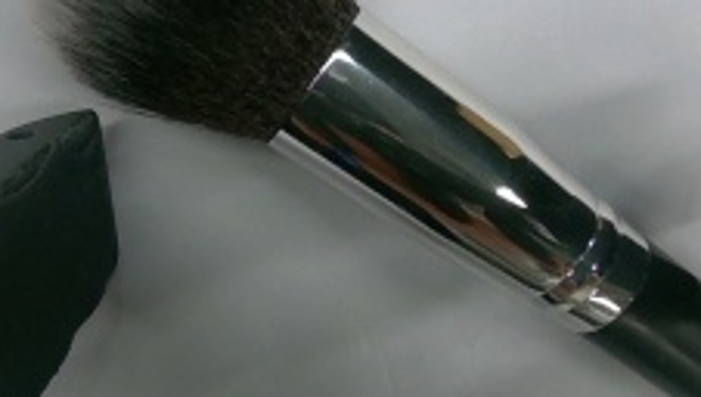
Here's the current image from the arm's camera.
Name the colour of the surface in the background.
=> Light grey.
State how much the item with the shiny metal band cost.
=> Can't tell from the photo.
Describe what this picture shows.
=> A makeup brush with dark bristles, a shiny silver ferrule and a black handle lies on a pale grey surface, with a dark object, possibly a gripper finger, at the left edge.
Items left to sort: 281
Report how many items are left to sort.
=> There are 281 items left to sort.
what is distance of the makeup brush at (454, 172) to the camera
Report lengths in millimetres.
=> 81
